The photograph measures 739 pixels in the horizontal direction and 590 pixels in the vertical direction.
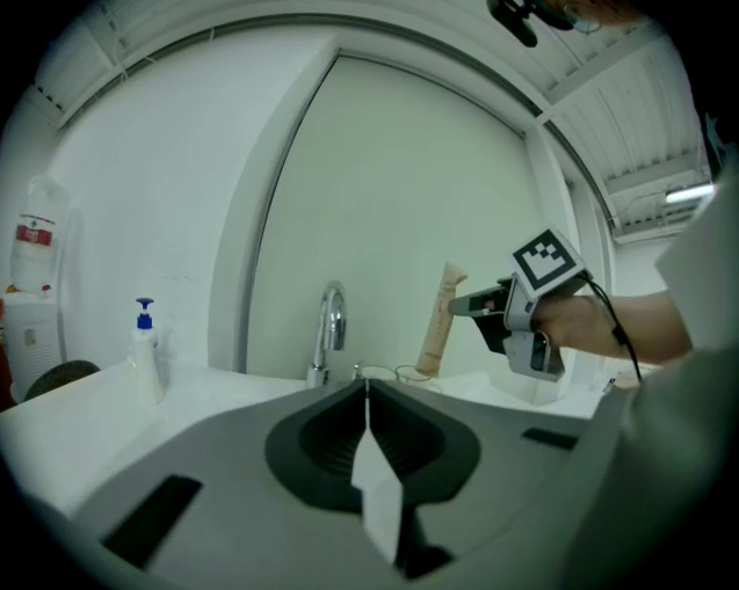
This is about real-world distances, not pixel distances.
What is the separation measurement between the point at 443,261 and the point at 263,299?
61.6 centimetres

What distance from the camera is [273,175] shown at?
46.8cm

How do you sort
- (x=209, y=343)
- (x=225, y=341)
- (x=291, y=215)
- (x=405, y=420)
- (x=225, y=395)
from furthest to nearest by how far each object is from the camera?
(x=291, y=215) → (x=225, y=341) → (x=209, y=343) → (x=225, y=395) → (x=405, y=420)

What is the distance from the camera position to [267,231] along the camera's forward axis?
18.61 inches

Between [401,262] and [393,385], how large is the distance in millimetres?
510

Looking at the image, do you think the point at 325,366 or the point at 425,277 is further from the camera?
the point at 425,277

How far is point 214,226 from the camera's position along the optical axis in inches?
11.84

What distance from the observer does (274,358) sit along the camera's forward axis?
463 mm

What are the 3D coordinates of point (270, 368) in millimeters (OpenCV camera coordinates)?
(-293, 218, 458)

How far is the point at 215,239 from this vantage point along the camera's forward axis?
303 mm

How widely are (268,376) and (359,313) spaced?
337 millimetres

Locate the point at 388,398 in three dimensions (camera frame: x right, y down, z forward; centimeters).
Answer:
(1.0, 5.5, 8.5)

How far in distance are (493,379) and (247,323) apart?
94.9cm

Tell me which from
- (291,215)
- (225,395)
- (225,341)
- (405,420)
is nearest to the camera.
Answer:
(405,420)

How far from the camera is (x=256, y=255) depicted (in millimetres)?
463

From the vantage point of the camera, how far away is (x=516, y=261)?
15.5cm

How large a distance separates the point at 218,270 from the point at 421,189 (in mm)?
707

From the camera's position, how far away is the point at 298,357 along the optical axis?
48.1 centimetres

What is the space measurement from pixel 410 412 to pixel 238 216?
0.513 m

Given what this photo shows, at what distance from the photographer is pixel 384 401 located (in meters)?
0.087

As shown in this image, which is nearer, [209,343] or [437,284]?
[209,343]

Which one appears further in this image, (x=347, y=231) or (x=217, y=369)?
(x=347, y=231)

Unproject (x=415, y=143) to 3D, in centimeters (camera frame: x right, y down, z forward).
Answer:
(20.4, -67.1, 61.3)
